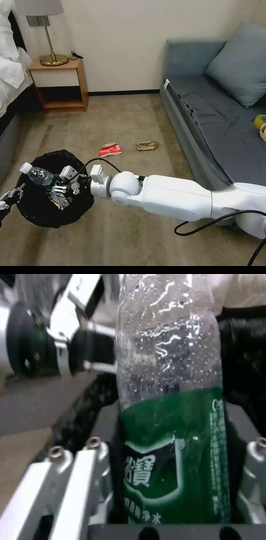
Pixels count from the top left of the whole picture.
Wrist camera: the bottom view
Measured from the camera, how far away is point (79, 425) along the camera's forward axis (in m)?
0.207

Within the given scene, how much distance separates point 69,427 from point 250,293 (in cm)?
67.4

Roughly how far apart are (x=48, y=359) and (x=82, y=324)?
52 millimetres

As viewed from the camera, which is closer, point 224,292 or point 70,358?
point 70,358

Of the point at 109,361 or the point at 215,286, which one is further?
the point at 215,286

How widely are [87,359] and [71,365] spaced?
0.102 feet

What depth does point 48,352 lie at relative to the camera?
0.218m

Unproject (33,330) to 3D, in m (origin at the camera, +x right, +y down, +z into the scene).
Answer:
(-0.110, -0.065, 0.212)

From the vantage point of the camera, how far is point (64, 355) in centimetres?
21.6

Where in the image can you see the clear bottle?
(169, 422)

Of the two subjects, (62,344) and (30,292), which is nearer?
(62,344)

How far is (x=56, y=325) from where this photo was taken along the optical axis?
211 millimetres

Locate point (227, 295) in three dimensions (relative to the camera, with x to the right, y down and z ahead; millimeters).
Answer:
(311, -274, 557)

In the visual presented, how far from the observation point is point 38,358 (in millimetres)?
222

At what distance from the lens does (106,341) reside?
208mm

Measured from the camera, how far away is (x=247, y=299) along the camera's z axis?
59.1cm

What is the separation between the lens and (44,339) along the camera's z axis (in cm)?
21.3

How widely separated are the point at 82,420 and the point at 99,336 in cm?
7.4
